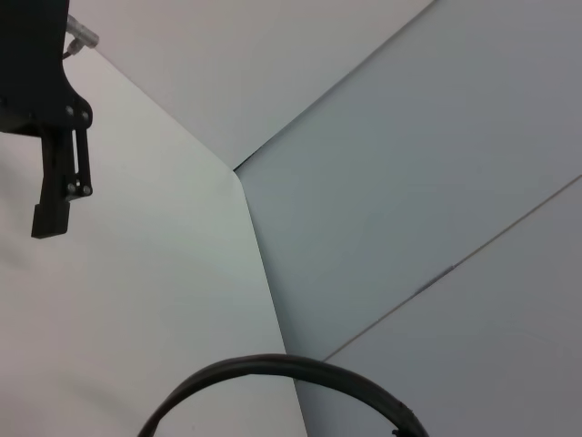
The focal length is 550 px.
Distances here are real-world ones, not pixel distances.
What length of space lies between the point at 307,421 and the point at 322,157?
0.356 metres

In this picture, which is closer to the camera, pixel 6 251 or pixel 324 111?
pixel 6 251

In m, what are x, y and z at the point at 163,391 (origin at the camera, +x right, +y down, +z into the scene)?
(-0.097, 0.125, 0.402)

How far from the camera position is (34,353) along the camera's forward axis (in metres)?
0.330

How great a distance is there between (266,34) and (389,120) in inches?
8.17

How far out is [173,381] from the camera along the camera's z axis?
0.419 meters

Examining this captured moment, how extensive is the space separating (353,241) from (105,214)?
0.953 feet

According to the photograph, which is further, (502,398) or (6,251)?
(502,398)

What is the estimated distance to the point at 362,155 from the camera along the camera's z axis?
71.9 centimetres

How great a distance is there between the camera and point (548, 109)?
57.3 centimetres

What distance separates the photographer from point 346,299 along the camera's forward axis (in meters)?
0.620

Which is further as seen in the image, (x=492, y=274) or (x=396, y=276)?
(x=396, y=276)

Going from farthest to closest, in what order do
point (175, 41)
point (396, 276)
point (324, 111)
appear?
1. point (324, 111)
2. point (175, 41)
3. point (396, 276)

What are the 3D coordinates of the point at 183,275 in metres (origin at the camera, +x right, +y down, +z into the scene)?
(-0.110, 0.054, 0.534)

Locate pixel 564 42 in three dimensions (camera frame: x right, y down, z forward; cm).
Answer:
(28.9, -19.2, 60.2)

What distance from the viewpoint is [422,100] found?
69.8 cm

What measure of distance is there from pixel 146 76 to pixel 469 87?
42.5 cm

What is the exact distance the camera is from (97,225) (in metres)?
0.471

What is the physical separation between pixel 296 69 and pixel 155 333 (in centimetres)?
48.3

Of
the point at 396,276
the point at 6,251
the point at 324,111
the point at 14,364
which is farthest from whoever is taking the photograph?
the point at 324,111

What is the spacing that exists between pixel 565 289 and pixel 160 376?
34.0 cm

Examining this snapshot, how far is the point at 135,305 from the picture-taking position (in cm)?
44.1

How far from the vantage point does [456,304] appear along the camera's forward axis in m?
0.532
